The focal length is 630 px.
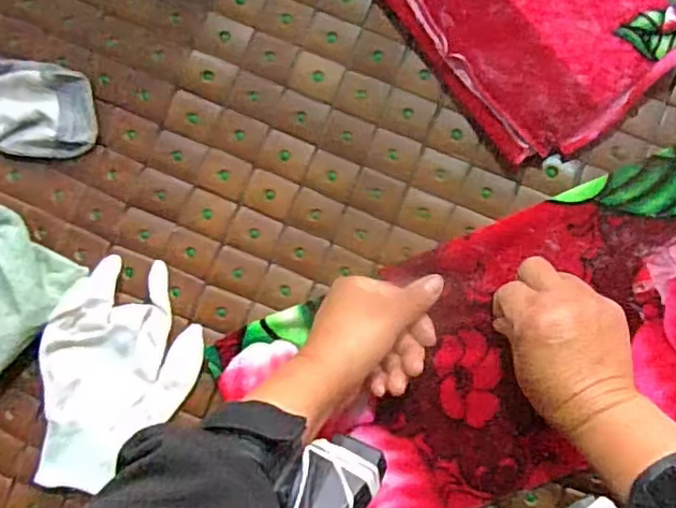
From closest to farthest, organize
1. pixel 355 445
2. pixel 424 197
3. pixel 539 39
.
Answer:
pixel 355 445 → pixel 539 39 → pixel 424 197

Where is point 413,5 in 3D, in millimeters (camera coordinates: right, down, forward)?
(54, -175, 434)

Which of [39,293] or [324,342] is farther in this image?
[39,293]

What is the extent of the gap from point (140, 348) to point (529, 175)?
310mm

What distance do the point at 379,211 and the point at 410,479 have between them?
0.194 metres

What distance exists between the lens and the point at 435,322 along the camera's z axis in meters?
0.453

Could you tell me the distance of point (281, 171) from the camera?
0.488 metres

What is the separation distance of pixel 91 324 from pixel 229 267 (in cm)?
10.0

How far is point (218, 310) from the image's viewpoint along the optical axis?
50.1cm

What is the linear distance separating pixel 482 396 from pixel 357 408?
0.093 m

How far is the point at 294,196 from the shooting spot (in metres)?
0.486

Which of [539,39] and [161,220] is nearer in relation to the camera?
[539,39]

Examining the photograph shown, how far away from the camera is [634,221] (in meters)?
0.409

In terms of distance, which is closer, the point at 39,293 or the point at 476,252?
the point at 476,252

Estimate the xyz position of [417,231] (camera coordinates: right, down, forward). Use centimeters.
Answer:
(6.1, -1.7, 46.4)

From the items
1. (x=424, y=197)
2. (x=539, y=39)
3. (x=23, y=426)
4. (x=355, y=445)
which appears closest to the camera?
(x=355, y=445)

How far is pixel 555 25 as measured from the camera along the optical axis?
399 mm

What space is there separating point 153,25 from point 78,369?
258 mm

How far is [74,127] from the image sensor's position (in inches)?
20.26

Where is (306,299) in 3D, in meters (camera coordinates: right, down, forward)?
(-0.020, 0.034, 0.493)

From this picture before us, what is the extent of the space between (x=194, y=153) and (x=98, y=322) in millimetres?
139

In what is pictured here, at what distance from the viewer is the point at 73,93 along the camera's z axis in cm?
51.4

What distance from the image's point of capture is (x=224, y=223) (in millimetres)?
495
